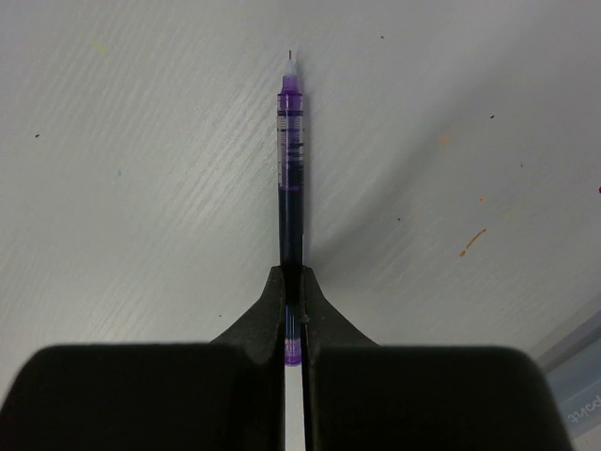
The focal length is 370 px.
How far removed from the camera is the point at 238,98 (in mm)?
137

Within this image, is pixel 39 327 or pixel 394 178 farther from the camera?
pixel 39 327

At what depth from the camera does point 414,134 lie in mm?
130

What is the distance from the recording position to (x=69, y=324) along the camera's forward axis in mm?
181

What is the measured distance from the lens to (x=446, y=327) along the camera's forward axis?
148 millimetres

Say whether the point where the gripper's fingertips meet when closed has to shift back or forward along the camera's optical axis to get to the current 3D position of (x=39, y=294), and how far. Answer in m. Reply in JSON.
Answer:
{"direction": "forward", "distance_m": 0.030}

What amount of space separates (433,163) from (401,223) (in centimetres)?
2.4

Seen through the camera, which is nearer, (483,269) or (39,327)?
(483,269)

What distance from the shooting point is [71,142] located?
15.3 cm

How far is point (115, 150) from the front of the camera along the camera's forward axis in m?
0.151

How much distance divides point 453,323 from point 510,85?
0.090 metres

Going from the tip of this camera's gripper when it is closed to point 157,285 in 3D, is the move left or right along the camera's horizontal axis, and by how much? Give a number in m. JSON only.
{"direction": "left", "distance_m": 0.062}

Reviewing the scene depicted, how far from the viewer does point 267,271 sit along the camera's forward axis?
15.4 centimetres

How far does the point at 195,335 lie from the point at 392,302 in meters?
0.090

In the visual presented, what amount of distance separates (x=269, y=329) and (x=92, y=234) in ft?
0.383

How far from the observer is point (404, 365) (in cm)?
3.4

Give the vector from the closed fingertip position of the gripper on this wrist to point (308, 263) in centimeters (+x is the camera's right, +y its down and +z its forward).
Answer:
(0.6, -0.6, 0.1)

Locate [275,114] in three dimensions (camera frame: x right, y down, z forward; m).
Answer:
(-0.009, -0.042, 0.136)

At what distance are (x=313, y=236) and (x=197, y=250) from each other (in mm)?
50

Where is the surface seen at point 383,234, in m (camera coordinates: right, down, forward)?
(0.033, 0.003, 0.142)

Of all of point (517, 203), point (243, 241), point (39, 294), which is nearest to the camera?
point (517, 203)

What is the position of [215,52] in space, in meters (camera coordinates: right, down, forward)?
(-0.030, -0.064, 0.133)

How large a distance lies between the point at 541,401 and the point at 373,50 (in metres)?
0.120

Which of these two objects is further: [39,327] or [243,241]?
[39,327]

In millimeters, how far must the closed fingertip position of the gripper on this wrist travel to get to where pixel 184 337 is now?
64

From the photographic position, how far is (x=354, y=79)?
0.421 ft

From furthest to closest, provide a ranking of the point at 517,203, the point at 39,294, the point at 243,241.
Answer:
the point at 39,294 > the point at 243,241 > the point at 517,203
